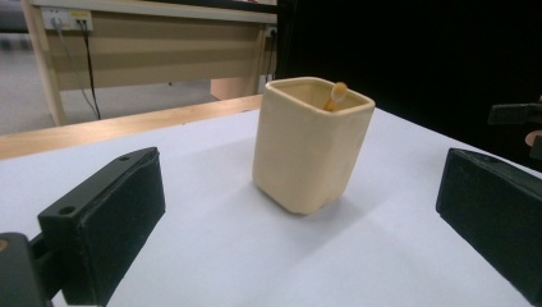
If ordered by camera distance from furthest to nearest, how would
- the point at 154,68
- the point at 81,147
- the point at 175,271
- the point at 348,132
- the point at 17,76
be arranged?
the point at 17,76, the point at 154,68, the point at 81,147, the point at 348,132, the point at 175,271

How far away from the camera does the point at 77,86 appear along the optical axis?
130.5cm

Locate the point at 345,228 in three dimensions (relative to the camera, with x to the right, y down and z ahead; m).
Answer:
(0.072, 0.072, 0.269)

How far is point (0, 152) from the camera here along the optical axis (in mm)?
314

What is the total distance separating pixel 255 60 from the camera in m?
1.89

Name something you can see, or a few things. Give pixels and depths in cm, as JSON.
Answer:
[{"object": "cup", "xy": [307, 143], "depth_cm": 22.6}, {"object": "small orange-tipped stick", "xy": [335, 96], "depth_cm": 27.0}]

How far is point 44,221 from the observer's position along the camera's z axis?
56 millimetres

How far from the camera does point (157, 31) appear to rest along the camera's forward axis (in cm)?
141.1

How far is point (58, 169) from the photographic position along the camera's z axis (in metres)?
0.28

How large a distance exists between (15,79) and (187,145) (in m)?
2.56

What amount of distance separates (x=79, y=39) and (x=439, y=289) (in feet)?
5.02

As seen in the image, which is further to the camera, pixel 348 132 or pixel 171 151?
pixel 171 151

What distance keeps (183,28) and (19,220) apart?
1488 mm

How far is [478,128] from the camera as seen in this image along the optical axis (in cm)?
98.3

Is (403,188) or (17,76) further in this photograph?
(17,76)

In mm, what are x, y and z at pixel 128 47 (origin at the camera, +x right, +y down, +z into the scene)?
(-705, -522, 1363)

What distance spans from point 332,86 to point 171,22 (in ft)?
4.68

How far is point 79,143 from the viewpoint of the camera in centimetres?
35.0
